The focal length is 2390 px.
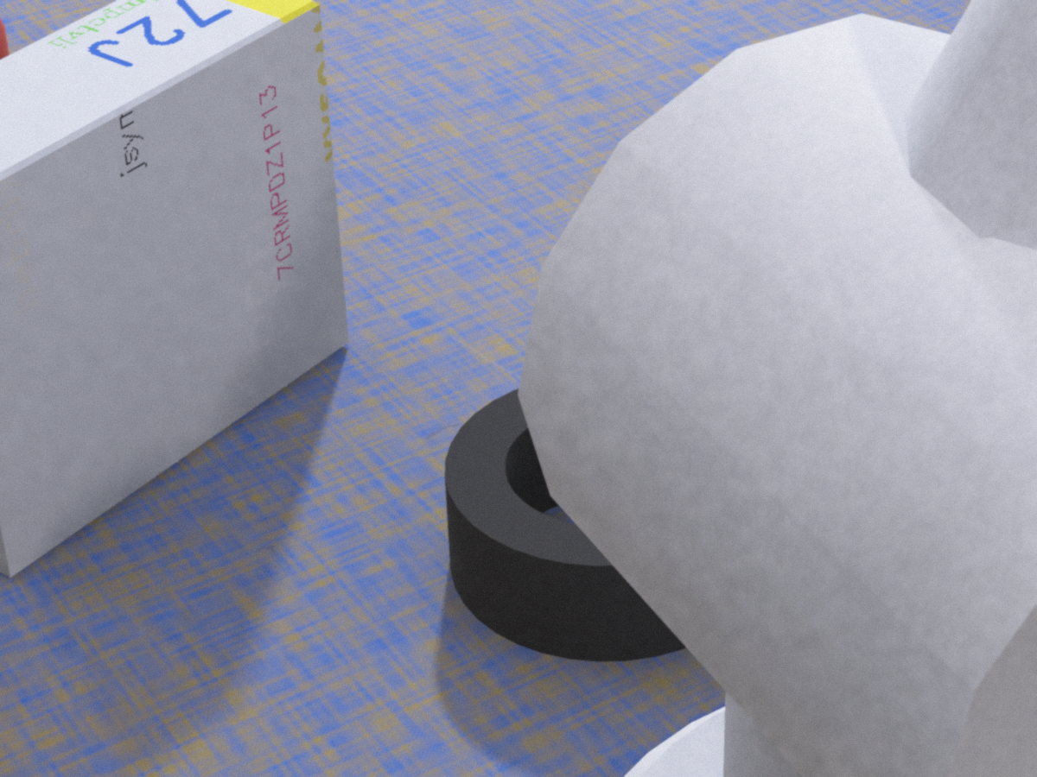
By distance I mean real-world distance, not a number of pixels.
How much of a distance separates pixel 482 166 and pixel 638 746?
0.176 m

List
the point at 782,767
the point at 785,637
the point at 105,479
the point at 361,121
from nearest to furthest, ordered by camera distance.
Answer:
the point at 785,637 → the point at 782,767 → the point at 105,479 → the point at 361,121

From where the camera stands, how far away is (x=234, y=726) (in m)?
0.359

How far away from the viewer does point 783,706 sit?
224 millimetres

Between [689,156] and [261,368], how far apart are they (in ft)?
0.635

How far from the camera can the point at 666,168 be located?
0.791 feet

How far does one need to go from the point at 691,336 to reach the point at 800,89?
29 millimetres

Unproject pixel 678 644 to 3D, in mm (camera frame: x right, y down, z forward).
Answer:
(25, 40, 369)

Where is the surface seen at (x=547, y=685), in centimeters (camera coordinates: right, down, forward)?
(0.4, 4.5, 36.4)

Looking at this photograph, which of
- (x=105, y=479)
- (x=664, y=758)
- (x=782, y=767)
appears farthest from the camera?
(x=105, y=479)

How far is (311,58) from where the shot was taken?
40.5 cm

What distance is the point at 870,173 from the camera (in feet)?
0.748

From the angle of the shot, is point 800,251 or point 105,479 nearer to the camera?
point 800,251

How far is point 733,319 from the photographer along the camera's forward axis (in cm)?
22.8

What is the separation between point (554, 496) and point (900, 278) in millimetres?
62

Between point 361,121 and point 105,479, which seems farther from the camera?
point 361,121

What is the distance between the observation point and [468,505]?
37.0cm

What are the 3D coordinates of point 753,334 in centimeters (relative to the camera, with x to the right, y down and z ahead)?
(2.2, -0.5, 22.5)

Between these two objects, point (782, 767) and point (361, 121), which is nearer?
point (782, 767)

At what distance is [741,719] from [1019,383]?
0.064 metres

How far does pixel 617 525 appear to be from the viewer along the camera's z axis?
0.247m

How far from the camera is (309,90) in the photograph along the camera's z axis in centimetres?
40.8

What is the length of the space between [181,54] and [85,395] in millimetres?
57
